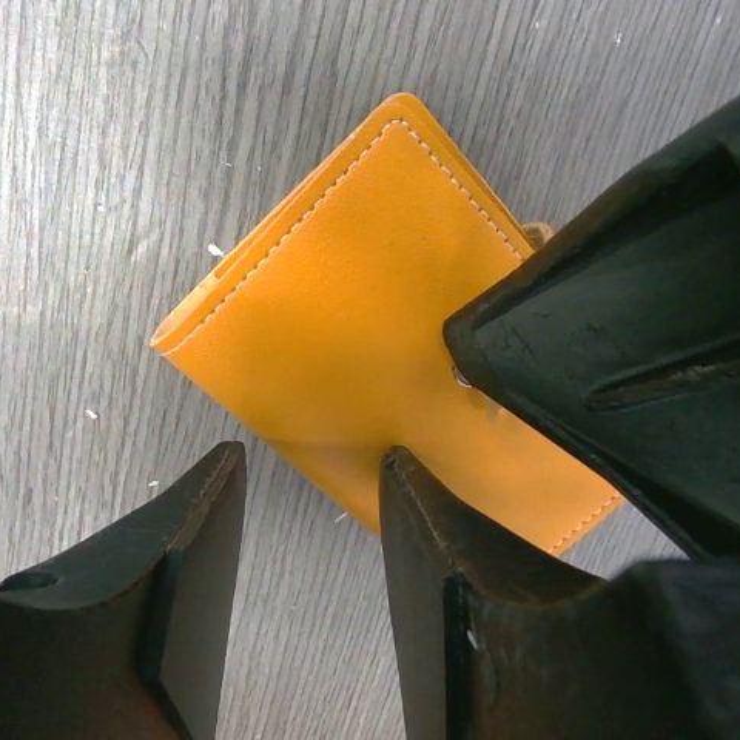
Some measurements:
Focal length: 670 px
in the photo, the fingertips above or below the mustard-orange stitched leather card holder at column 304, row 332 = Below.
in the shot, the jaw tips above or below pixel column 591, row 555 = Above.
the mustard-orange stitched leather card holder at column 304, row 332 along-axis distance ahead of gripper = 1 centimetre.
